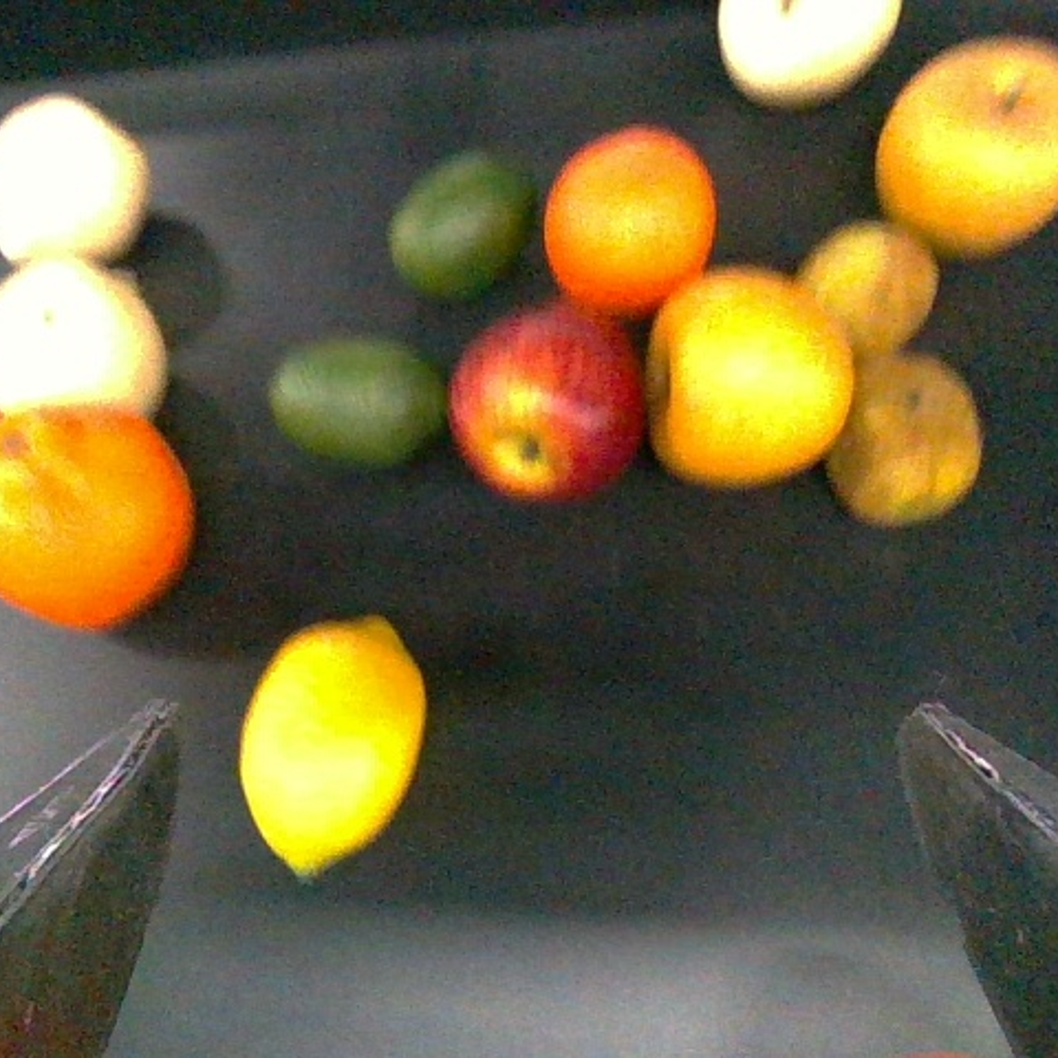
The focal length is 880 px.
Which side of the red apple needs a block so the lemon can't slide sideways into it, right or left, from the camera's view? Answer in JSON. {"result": "left"}
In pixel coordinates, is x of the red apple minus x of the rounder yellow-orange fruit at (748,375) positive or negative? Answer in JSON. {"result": "negative"}
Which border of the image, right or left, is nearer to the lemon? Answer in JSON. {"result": "left"}
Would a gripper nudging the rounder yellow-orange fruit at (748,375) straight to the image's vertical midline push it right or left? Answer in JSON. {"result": "left"}
